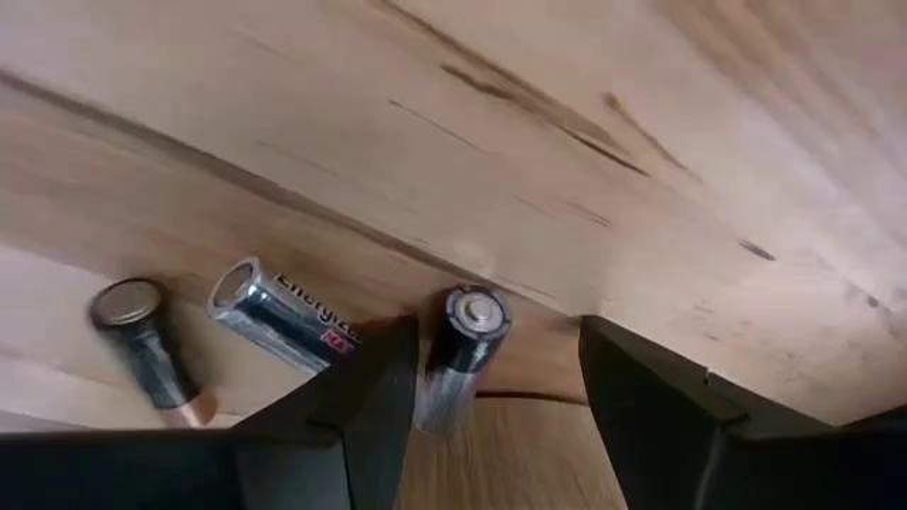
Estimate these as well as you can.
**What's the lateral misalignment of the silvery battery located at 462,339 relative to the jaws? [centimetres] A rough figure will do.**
1 centimeter to the left

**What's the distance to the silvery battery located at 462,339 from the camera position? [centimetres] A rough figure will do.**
10 centimeters

